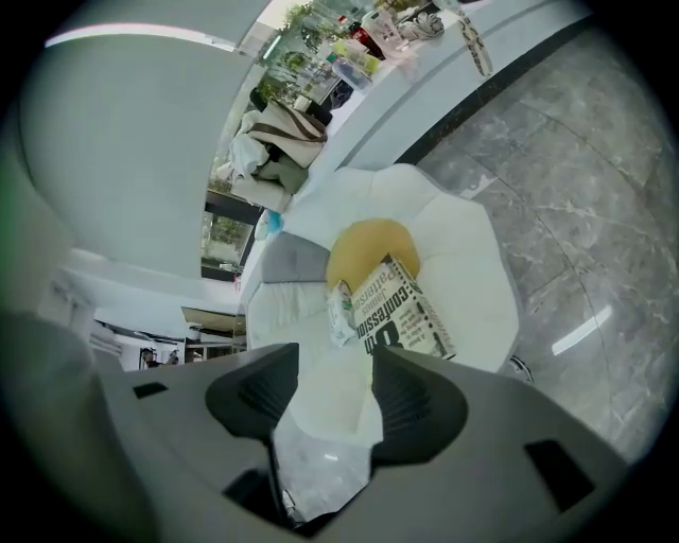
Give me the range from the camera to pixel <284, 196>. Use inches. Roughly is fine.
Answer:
about 25 in
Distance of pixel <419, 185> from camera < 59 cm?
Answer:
yes
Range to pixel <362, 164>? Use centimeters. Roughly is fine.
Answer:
about 60 cm
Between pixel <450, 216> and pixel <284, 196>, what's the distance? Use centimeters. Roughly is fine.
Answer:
about 62 cm
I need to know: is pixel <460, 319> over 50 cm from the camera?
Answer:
no
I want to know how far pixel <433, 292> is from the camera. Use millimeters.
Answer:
about 270 mm
